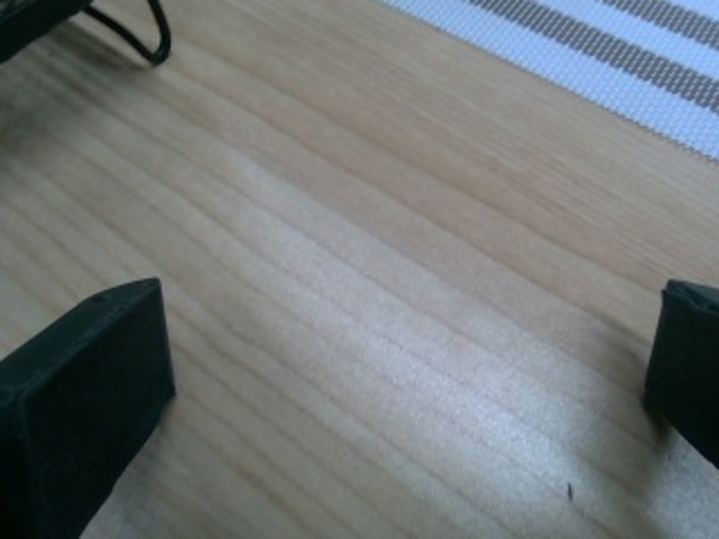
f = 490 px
The image puts point x=5, y=313 at a depth of 101 mm.
Between point x=526, y=259 and point x=470, y=72, the more distant from the lens is point x=470, y=72.
The straight-line distance between point x=216, y=396 and point x=470, y=72 is 99 mm.
